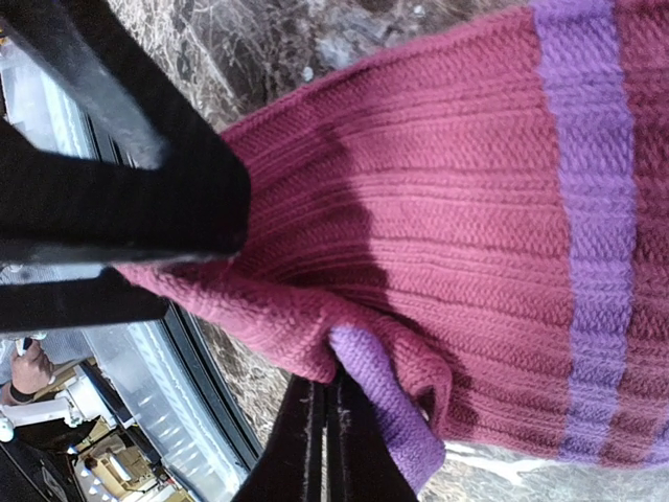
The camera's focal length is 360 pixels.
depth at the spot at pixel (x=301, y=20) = 0.066 m
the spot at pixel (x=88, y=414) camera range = 0.720 m
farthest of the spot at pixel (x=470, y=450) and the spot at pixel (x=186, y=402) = the spot at pixel (x=186, y=402)
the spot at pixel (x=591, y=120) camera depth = 0.039 m
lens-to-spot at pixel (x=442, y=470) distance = 0.096 m
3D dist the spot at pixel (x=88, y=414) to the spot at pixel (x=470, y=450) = 0.977 m
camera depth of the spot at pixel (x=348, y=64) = 0.065 m
